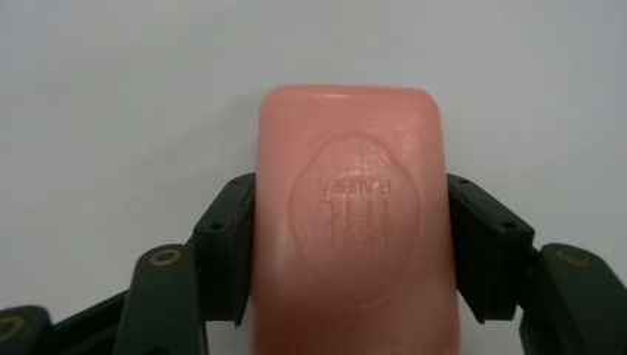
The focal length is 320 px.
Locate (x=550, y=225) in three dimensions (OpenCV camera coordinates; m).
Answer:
(0.085, 0.017, 0.115)

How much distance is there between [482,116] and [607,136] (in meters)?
0.049

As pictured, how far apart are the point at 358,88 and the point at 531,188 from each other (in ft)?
0.263

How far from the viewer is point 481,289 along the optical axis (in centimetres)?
7.4

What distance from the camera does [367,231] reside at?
7.7 cm

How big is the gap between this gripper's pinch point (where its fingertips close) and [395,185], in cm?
3.6

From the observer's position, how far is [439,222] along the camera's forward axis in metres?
0.080

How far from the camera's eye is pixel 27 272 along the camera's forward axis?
0.104 metres

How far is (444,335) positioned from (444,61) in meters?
0.101

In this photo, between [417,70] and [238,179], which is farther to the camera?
[417,70]

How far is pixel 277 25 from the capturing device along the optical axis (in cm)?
12.8

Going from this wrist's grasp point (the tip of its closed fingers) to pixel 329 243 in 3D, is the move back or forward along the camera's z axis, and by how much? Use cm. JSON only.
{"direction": "back", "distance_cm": 3.7}

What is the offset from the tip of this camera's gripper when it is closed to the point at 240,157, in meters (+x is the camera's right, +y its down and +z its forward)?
(-0.036, -0.015, 0.002)

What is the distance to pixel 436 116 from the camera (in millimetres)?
86

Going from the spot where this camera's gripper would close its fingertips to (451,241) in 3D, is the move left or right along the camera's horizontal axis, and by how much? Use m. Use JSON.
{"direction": "right", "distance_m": 0.026}

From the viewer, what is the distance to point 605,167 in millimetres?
120

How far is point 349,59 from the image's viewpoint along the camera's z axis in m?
0.126

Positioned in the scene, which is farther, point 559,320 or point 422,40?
point 422,40

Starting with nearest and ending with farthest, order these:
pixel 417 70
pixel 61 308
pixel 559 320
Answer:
pixel 559 320 < pixel 61 308 < pixel 417 70

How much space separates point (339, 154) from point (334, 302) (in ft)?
0.116

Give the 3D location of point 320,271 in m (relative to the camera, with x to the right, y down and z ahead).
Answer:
(0.002, 0.022, 0.076)

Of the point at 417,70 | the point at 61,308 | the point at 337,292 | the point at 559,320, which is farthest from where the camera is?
the point at 417,70

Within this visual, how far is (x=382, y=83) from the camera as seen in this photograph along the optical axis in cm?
12.5

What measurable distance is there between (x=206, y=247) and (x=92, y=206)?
6.7 cm

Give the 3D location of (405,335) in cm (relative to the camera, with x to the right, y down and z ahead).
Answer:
(2.1, 3.7, 7.4)

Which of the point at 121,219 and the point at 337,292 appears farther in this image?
the point at 121,219

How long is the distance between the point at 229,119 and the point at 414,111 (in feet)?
0.220
